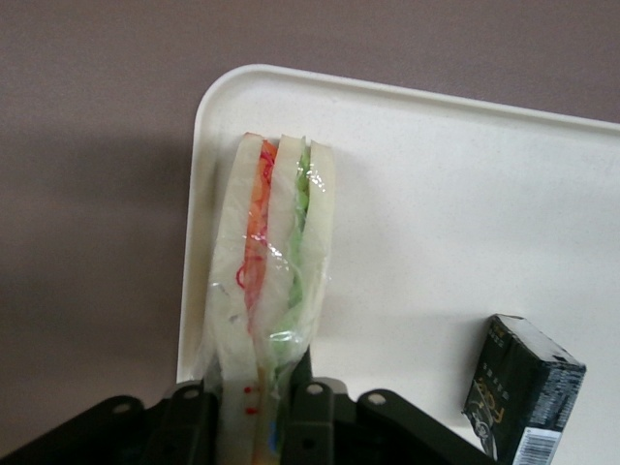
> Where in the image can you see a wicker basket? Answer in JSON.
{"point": null}
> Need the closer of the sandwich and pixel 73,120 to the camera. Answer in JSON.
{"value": "sandwich"}
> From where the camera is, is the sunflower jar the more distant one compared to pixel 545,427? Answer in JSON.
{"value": null}
